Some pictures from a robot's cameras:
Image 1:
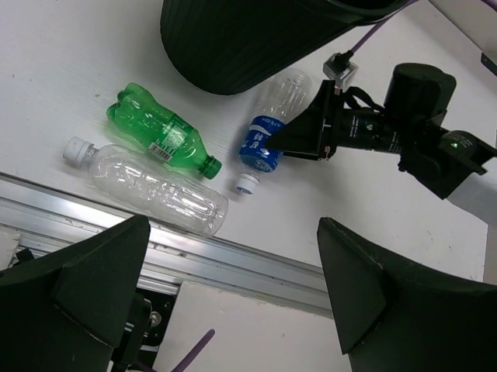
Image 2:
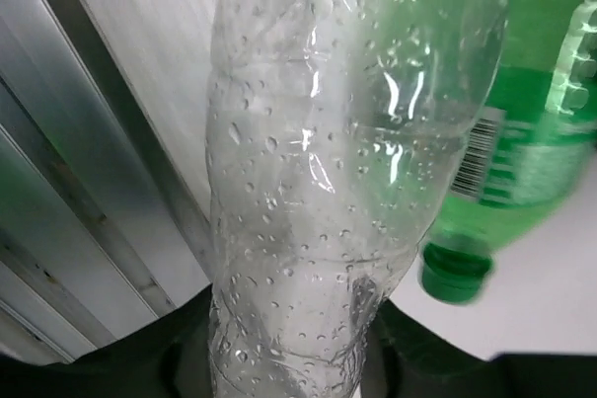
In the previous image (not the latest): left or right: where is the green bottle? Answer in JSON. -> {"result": "left"}
